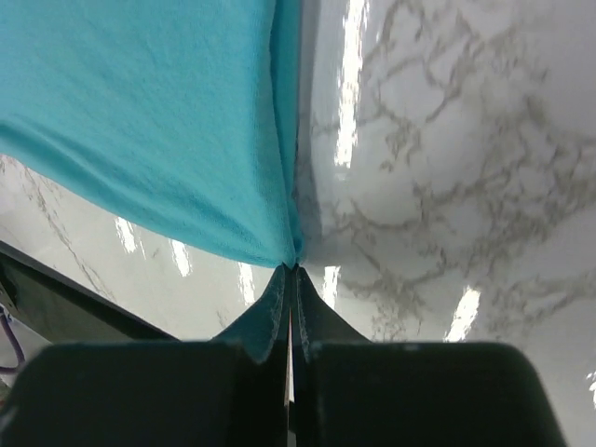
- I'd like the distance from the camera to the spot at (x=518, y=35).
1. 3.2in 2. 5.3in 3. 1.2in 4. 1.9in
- 1.
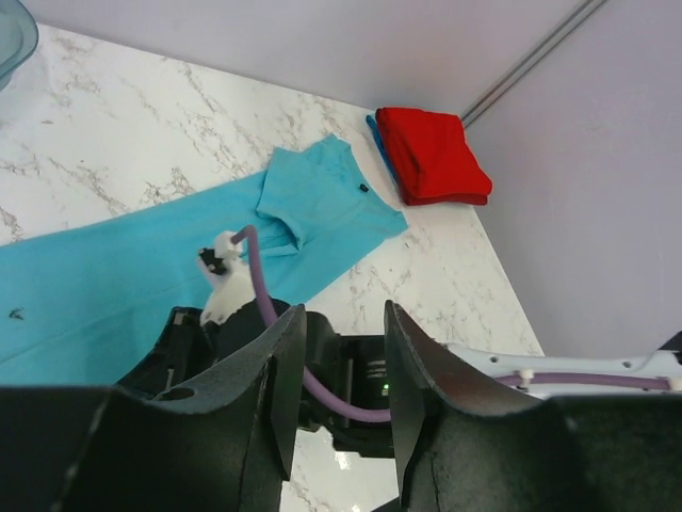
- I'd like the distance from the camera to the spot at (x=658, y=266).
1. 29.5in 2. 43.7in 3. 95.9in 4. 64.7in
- 1.
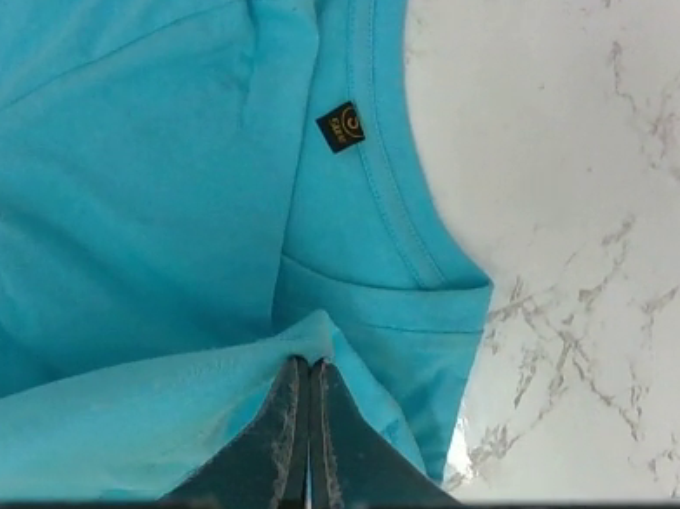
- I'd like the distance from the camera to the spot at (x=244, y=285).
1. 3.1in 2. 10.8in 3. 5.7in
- 2.
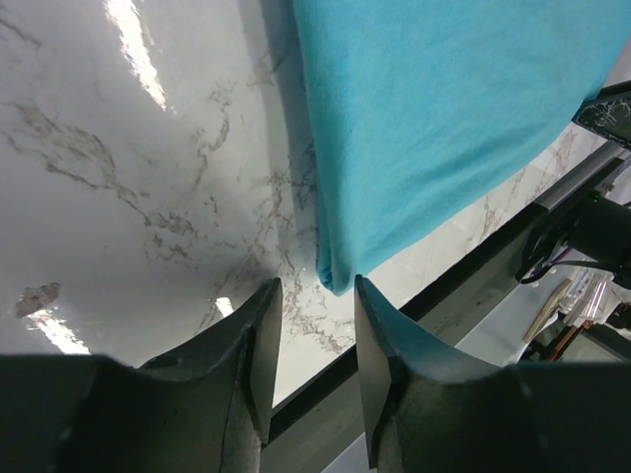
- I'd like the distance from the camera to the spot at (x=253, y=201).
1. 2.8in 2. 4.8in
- 2.
